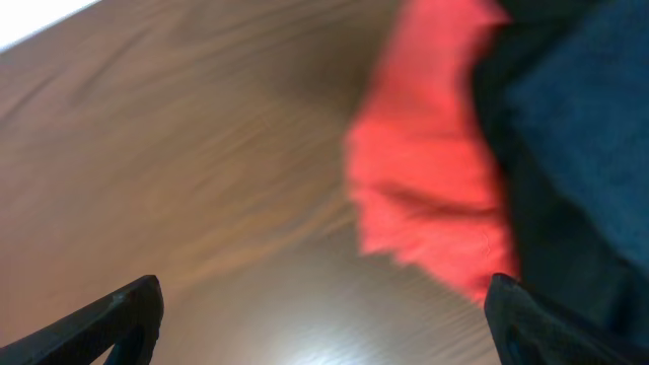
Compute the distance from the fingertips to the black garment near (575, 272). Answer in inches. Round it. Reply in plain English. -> That's about 11 inches.
